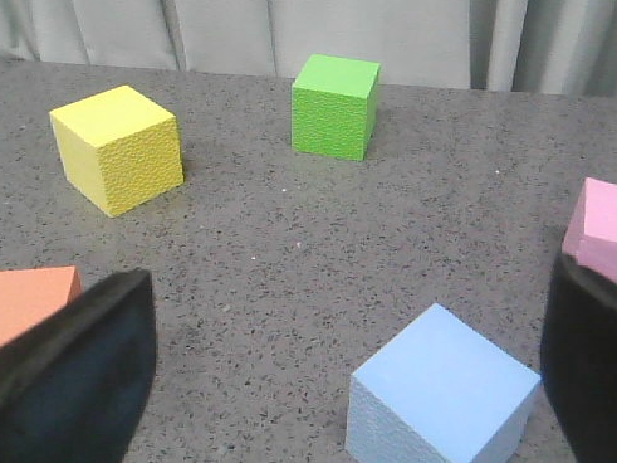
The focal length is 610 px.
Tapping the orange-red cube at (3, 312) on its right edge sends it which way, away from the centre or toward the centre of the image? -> Away from the centre
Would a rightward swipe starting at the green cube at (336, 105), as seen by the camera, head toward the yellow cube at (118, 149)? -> No
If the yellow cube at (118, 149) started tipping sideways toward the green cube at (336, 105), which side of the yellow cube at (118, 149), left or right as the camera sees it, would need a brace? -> Right
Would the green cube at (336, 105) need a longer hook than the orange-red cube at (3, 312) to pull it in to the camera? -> Yes
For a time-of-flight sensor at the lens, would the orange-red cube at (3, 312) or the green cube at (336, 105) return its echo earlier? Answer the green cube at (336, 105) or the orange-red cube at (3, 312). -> The orange-red cube
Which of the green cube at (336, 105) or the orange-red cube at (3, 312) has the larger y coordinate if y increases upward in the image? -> The green cube
